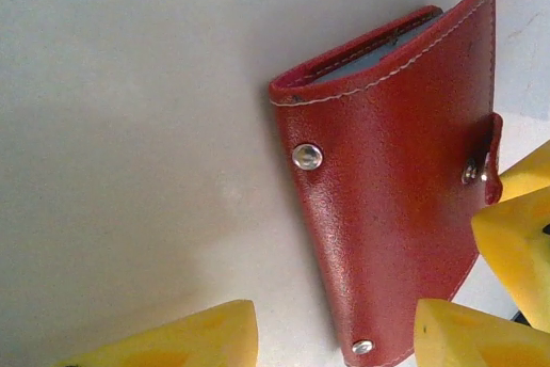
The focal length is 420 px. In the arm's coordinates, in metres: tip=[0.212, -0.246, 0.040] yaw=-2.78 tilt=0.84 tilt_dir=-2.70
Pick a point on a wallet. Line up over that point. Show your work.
Wallet: at (388, 123)
Where the gripper would land: (262, 273)
Offset right in the image ≈ 0.022 m
Offset up in the image ≈ 0.040 m
Image right, in the arm's axes = (cos(yaw), sin(yaw)) = (cos(-2.78), sin(-2.78)) = (-0.935, -0.354)
Image up, in the arm's axes = (-sin(yaw), cos(yaw)) = (0.354, -0.935)
Move = offset right × image right + offset up × image up = 0.022 × (-0.935, -0.354) + 0.040 × (0.354, -0.935) = (-0.006, -0.045) m
Goal = tip + move = (0.212, -0.246) + (-0.006, -0.045) = (0.206, -0.291) m
Length of the move = √((-0.006)² + (-0.045)²) = 0.045 m
Lined up before moving (within 0.02 m)? 0.045 ≥ 0.02, so no
